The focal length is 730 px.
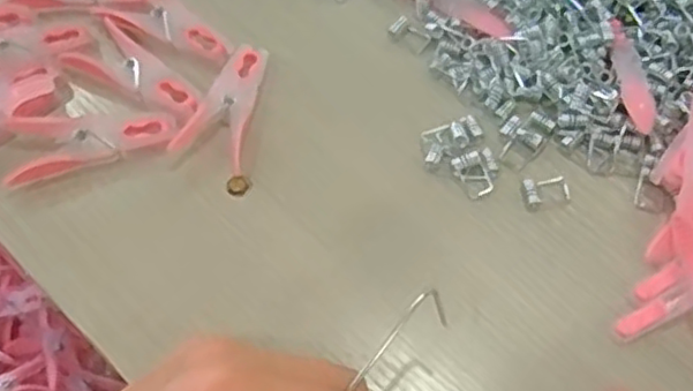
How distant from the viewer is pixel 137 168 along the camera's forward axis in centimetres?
35.6

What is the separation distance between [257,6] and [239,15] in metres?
0.01

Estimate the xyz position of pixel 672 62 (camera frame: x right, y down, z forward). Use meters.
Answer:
(0.175, -0.071, 0.378)

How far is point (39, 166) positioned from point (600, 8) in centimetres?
30.1

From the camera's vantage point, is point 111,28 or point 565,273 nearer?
point 565,273

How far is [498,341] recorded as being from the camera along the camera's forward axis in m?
0.32

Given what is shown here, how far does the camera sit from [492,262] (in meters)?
0.34

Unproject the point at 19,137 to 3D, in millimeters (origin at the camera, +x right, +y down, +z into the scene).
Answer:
(-161, -29, 369)

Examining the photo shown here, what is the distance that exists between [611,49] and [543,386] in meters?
0.19

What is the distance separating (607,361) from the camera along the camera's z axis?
30.8 cm

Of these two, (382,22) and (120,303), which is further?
(382,22)

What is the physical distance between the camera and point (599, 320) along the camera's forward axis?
1.044 feet

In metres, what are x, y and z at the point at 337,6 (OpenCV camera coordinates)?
(-0.005, -0.110, 0.422)

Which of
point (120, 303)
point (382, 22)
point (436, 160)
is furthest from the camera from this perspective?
point (382, 22)

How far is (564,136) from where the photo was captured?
36.7cm

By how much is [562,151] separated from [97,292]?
232 millimetres

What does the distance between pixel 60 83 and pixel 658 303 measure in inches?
12.18

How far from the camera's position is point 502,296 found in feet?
1.07

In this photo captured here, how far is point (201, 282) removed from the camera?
33.2 cm

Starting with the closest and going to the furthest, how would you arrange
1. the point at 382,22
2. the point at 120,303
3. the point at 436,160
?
the point at 120,303 < the point at 436,160 < the point at 382,22

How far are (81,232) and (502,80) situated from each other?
0.22m

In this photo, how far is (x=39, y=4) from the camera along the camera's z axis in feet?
1.33

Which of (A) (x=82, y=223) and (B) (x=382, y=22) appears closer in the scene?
(A) (x=82, y=223)
